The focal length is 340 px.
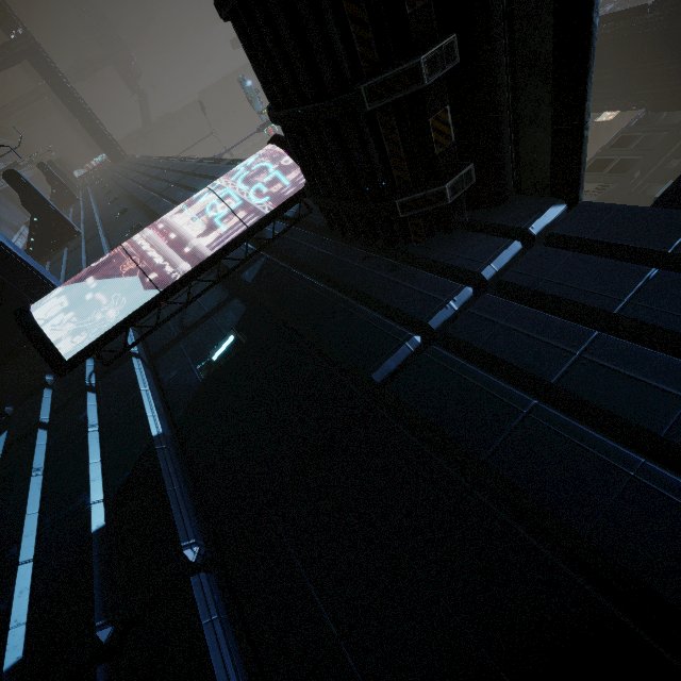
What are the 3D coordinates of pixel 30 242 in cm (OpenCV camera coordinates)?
(-1576, -500, 1730)

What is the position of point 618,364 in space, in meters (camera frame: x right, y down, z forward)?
(2.29, 0.20, 2.80)

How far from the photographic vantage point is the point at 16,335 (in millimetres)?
8750

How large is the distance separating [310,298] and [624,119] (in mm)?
60583

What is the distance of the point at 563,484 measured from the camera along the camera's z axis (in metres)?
2.41

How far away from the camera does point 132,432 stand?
4.80 meters

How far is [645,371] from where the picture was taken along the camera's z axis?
2688 millimetres

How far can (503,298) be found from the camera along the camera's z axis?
402cm

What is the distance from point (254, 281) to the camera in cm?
641

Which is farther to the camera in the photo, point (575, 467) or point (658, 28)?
point (658, 28)

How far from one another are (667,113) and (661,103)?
1731 mm

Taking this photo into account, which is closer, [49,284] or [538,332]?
[538,332]

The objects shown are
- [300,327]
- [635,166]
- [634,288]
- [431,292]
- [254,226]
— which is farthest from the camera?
[635,166]

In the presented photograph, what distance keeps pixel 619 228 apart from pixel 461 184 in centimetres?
182

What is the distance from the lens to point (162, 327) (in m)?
7.18

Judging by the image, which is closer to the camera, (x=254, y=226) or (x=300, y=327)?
(x=300, y=327)

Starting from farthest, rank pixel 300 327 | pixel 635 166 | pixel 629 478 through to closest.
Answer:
1. pixel 635 166
2. pixel 300 327
3. pixel 629 478

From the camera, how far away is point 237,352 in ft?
17.9

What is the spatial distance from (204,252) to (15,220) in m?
32.1

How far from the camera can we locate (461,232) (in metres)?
4.87

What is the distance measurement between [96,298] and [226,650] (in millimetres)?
8229

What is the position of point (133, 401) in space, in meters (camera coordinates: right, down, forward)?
(-3.23, 0.96, 5.32)

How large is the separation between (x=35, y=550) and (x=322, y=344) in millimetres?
4331
